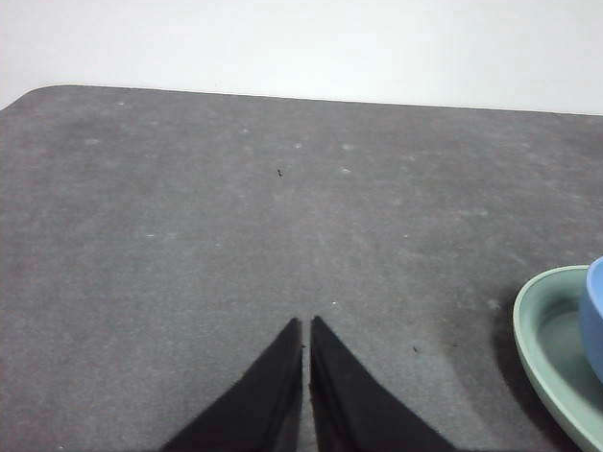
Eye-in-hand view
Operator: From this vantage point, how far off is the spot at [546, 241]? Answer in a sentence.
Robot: In camera coordinates, the spot at [546, 241] has a depth of 16.1 inches.
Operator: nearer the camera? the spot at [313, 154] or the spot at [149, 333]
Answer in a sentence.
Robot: When the spot at [313, 154] and the spot at [149, 333] are compared by distance to the camera, the closer is the spot at [149, 333].
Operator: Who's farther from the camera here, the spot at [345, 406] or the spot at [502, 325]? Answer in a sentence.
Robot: Given the spot at [345, 406] and the spot at [502, 325], the farther one from the lens is the spot at [502, 325].
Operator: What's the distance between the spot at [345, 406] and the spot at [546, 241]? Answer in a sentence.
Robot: Measured in 3D, the distance from the spot at [345, 406] to the spot at [546, 241] is 15.7 inches.
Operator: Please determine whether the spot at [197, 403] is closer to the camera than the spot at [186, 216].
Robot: yes
